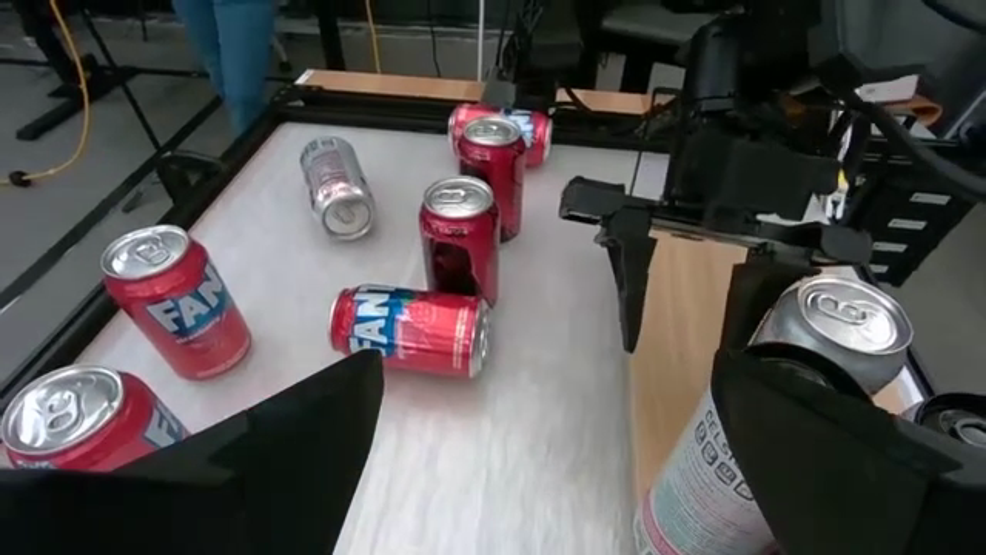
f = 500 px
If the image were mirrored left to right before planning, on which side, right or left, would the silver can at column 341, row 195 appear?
right

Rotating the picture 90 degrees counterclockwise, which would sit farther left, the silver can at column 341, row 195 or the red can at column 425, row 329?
the silver can

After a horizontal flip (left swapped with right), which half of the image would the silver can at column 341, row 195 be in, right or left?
right

